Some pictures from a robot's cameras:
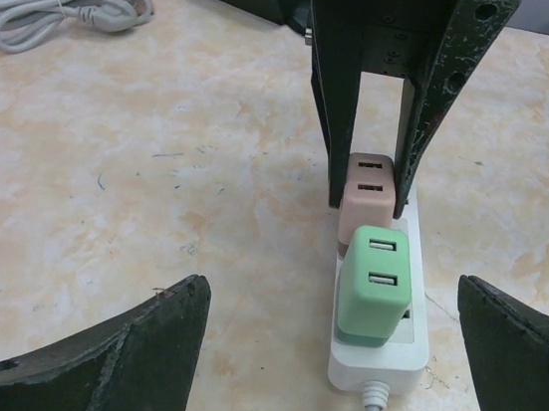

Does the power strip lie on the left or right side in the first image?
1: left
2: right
2
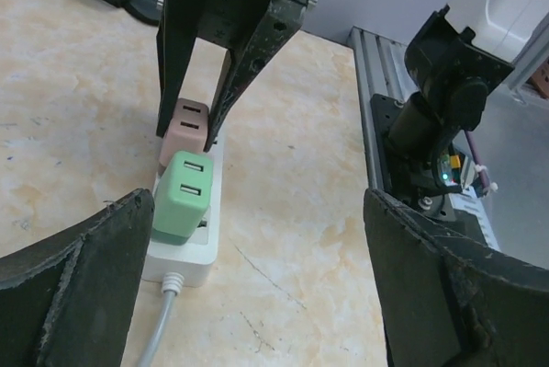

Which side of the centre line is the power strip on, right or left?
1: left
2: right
1
